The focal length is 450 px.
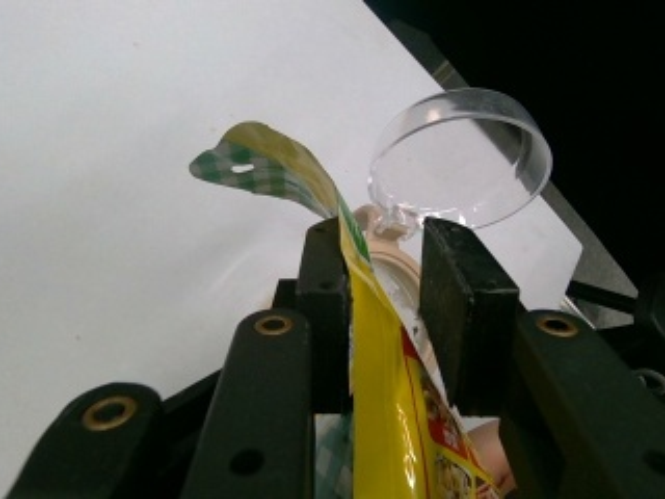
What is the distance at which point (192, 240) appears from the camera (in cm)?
28.6

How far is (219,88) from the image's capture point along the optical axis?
32.8 centimetres

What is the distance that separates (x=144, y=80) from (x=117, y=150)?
0.057m

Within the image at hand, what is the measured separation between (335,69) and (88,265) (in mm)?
252

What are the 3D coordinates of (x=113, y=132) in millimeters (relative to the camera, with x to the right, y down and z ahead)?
(-137, -73, 283)

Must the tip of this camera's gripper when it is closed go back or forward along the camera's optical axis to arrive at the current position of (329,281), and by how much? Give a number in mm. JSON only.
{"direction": "back", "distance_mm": 29}

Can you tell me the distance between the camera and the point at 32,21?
0.280m

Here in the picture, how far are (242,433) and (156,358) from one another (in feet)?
0.740

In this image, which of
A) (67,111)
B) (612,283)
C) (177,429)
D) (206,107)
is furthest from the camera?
(612,283)

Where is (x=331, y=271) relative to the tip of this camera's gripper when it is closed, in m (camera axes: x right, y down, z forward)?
(-0.012, 0.002, -0.025)

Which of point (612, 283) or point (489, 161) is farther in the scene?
point (612, 283)

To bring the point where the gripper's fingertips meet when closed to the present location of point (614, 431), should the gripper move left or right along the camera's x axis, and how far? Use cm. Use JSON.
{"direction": "right", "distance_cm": 2.1}

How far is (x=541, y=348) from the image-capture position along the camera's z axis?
6.7cm

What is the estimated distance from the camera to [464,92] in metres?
0.179

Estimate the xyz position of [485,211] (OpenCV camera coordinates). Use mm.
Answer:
(77, -19, 226)

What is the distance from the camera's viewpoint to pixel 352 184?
0.358 m

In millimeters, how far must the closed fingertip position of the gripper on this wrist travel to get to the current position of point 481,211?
133

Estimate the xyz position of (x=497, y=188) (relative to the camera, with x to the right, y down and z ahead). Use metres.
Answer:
(0.082, -0.030, 0.222)

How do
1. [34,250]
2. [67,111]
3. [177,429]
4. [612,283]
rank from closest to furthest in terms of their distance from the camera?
1. [177,429]
2. [34,250]
3. [67,111]
4. [612,283]

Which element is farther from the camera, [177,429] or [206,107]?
[206,107]

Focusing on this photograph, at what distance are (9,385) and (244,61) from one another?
260 millimetres

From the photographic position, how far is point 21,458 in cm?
21.6

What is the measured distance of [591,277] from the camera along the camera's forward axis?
1.444m

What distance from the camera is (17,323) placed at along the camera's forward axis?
0.231 m

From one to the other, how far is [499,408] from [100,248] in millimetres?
243

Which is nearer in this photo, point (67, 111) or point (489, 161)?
point (489, 161)

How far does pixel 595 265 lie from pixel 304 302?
160.0cm
